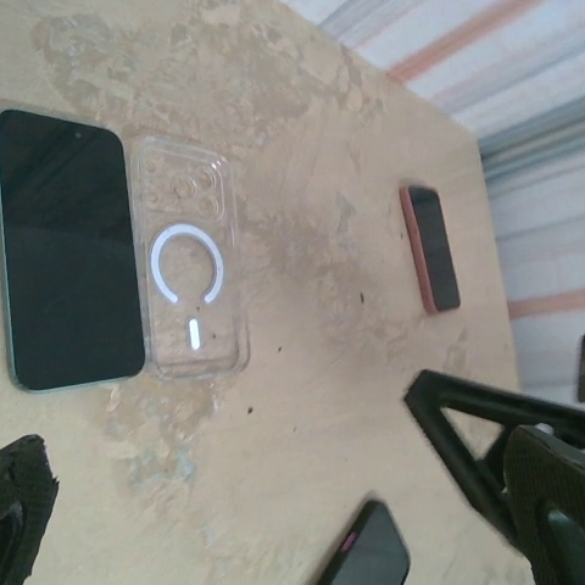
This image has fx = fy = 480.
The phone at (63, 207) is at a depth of 255 mm.
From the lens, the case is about 322 mm away.
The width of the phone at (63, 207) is 70 mm.
